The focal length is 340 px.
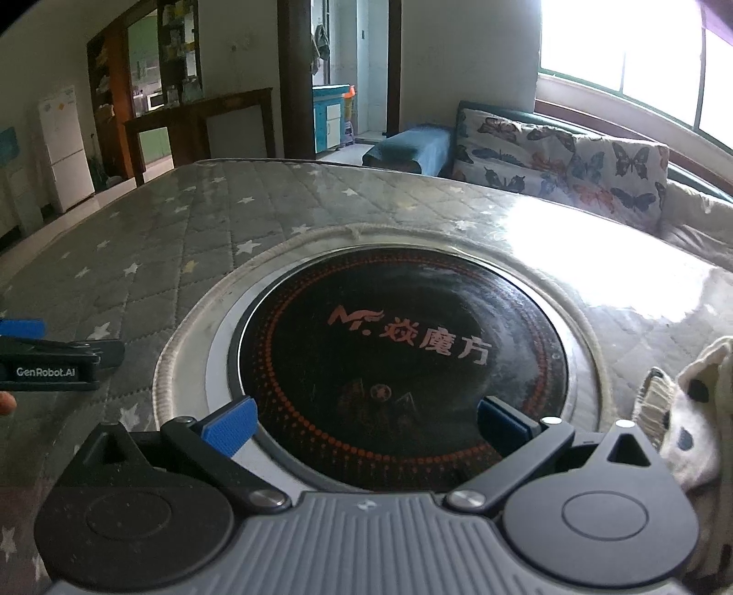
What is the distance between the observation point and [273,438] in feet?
0.546

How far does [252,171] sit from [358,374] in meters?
0.463

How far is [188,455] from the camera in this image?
6.7 centimetres

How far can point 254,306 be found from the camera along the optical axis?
9.81 inches

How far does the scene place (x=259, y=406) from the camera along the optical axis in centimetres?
18.2

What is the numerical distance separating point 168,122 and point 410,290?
7.065ft

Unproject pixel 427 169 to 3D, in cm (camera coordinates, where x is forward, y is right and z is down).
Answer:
(118.6, 23.0, -55.4)

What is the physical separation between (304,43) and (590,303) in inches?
98.25

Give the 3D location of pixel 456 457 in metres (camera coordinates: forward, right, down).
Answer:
(0.158, 0.046, 0.071)

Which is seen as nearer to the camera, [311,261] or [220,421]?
[220,421]

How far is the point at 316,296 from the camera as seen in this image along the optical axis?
10.20 inches

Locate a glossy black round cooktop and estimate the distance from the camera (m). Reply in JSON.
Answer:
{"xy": [398, 339], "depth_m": 0.224}

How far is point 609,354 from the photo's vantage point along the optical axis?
0.205 meters

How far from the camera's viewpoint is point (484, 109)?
1.461m

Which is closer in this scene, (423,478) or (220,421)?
(220,421)

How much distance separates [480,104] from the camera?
1470 millimetres

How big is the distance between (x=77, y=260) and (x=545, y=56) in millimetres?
2738

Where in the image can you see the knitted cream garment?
[691,426]
